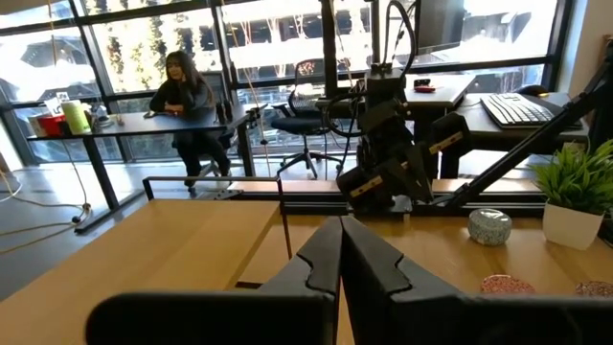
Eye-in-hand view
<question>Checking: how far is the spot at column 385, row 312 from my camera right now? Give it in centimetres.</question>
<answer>around 5.9 centimetres</answer>
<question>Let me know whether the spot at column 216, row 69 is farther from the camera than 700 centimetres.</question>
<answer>nope</answer>
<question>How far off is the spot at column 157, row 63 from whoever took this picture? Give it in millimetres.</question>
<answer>around 3319 millimetres</answer>
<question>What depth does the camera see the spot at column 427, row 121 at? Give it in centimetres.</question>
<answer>around 93.1 centimetres</answer>
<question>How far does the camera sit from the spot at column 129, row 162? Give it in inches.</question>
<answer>around 149.7 inches</answer>
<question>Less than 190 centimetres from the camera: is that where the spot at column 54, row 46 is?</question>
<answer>nope</answer>
